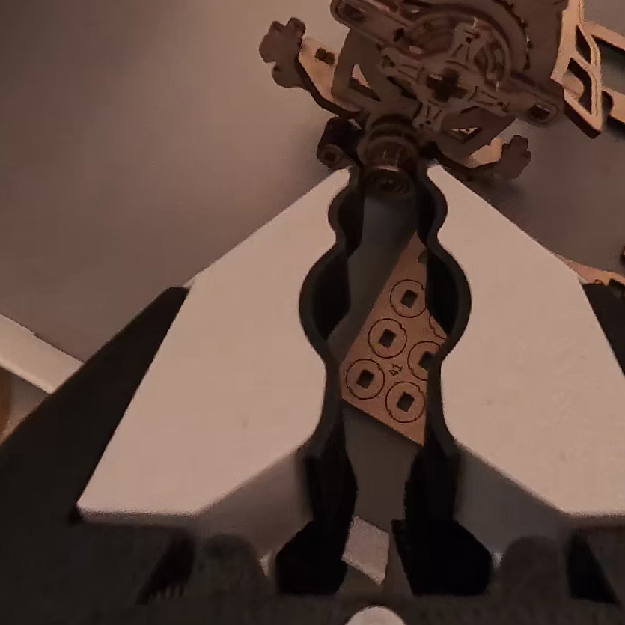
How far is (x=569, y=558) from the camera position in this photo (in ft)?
0.210

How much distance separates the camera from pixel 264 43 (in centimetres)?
13.8

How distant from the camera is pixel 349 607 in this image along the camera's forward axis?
0.187ft

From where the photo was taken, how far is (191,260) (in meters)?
0.176

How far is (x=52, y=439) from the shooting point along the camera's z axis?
0.263 ft

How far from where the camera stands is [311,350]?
0.283 ft

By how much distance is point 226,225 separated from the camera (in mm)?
175

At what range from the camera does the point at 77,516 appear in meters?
0.072
